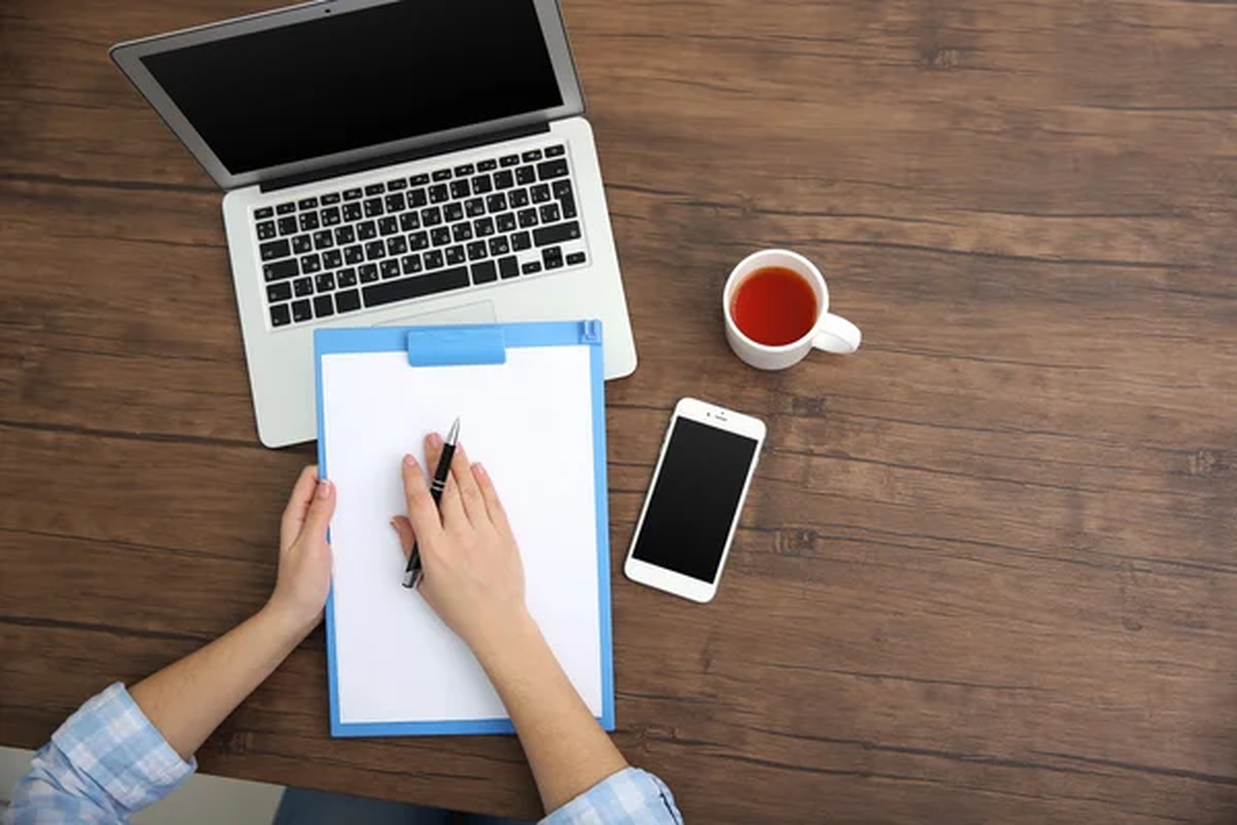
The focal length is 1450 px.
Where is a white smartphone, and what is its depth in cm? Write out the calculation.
Position in the image: (695, 500)
Opposite edges: (666, 590), (724, 409)
Size in pixels = sqrt((724 - 666)**2 + (590 - 409)**2) = 190 px
Physical size ~ 15.1 cm
Distance = focal length * physical size / size in pixels = 1450 * 15.1 / 190 = 115.2 cm
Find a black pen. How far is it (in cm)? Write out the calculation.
Position in the image: (436, 500)
Opposite edges: (407, 586), (458, 419)
Size in pixels = sqrt((458 - 407)**2 + (586 - 419)**2) = 175 px
Physical size ~ 13.7 cm
Distance = focal length * physical size / size in pixels = 1450 * 13.7 / 175 = 113.5 cm
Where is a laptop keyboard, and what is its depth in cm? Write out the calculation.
Position in the image: (419, 236)
Opposite edges: (262, 269), (576, 207)
Size in pixels = sqrt((576 - 262)**2 + (269 - 207)**2) = 320 px
Physical size ~ 26.0 cm
Distance = focal length * physical size / size in pixels = 1450 * 26.0 / 320 = 117.8 cm
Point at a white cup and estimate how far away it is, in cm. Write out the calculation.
Position in the image: (815, 337)
Opposite edges: (728, 279), (848, 353)
Size in pixels = sqrt((848 - 728)**2 + (353 - 279)**2) = 141 px
Physical size ~ 10.8 cm
Distance = focal length * physical size / size in pixels = 1450 * 10.8 / 141 = 111.1 cm
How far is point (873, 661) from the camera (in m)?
1.133
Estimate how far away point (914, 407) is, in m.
1.155
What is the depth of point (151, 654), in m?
1.165
